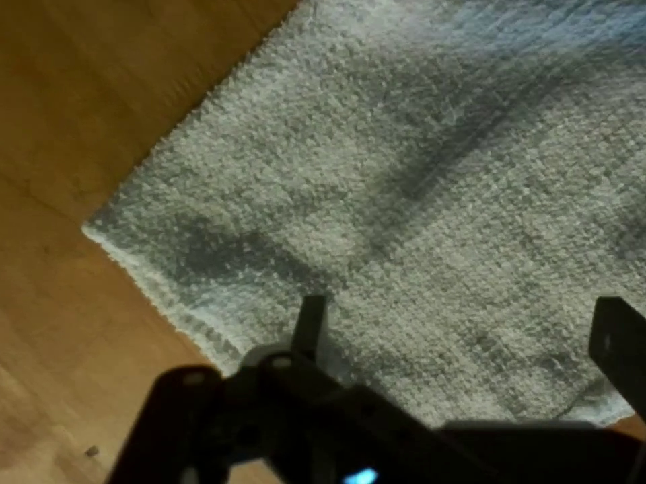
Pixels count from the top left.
(1) Compare the depth of the point at [354, 218] and the point at [40, 435]; which is closer to the camera?
Solution: the point at [354, 218]
(2) The point at [14, 209] vs the point at [509, 148], which is nearer the lens?
Solution: the point at [509, 148]
(3) Guess how far the point at [473, 247] is from the lens. Measure in centimeters.
Solution: 17.9 cm
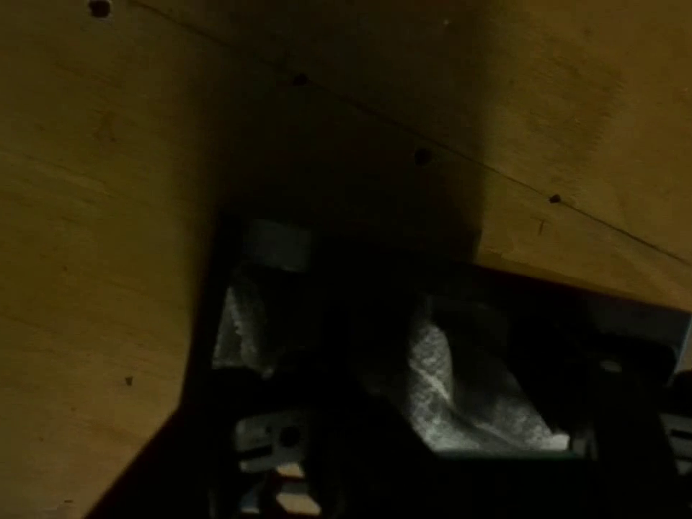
(4) Compare the depth of the point at [638, 209] and the point at [205, 62]; which is closer to the camera?
Solution: the point at [205, 62]
(5) The point at [62, 122] vs the point at [562, 216], which is nearer the lens?
Solution: the point at [62, 122]
(6) Guess how far the point at [504, 168] is from the lens. Measure in centimeters.
Solution: 27.3 cm
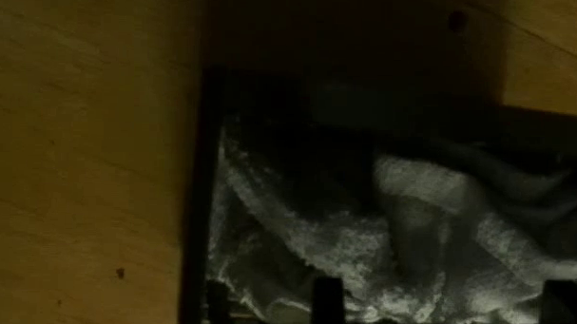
(7) Guess how far the point at [149, 242] is from the lens. Measure in centimeters.
Solution: 29.4 cm
